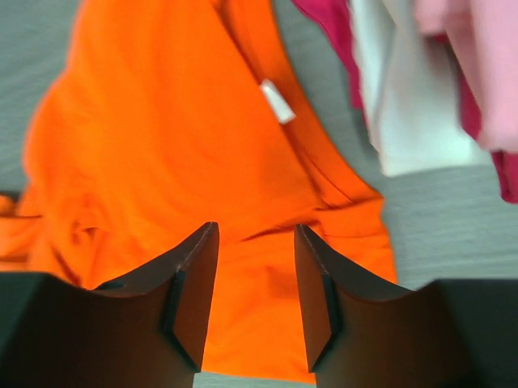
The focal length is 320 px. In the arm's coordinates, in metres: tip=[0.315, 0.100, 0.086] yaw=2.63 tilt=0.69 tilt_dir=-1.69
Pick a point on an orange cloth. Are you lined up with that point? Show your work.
Orange cloth: pixel (161, 122)
Where the gripper would land if it went straight down: (286, 197)
Gap right in the picture: about -0.088 m
Gap up in the picture: about 0.048 m
Picture right, in the arm's axes = (cos(yaw), sin(yaw)) = (cos(2.63), sin(2.63)) = (-0.872, 0.490)
Picture up, in the arm's axes = (-sin(yaw), cos(yaw)) = (-0.490, -0.872)
Move = gap right * picture right + gap up * picture up = -0.088 * (-0.872, 0.490) + 0.048 * (-0.490, -0.872) = (0.053, -0.085) m
New position = tip + move = (0.315, 0.100) + (0.053, -0.085) = (0.368, 0.015) m
Distance to move = sqrt(0.053^2 + (-0.085)^2) = 0.100 m
Lined up (within 0.02 m)? 0.100 >= 0.02, so no
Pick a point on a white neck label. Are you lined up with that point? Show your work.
White neck label: pixel (278, 100)
Where the gripper would land if it went straight down: (286, 197)
Gap right in the picture: about -0.004 m
Gap up in the picture: about 0.062 m
Picture right, in the arm's axes = (cos(yaw), sin(yaw)) = (cos(2.63), sin(2.63)) = (-0.872, 0.490)
Picture up, in the arm's axes = (-sin(yaw), cos(yaw)) = (-0.490, -0.872)
Move = gap right * picture right + gap up * picture up = -0.004 * (-0.872, 0.490) + 0.062 * (-0.490, -0.872) = (-0.027, -0.056) m
New position = tip + move = (0.315, 0.100) + (-0.027, -0.056) = (0.288, 0.044) m
Distance to move = sqrt((-0.027)^2 + (-0.056)^2) = 0.062 m
Lined up (within 0.02 m)? 0.062 >= 0.02, so no
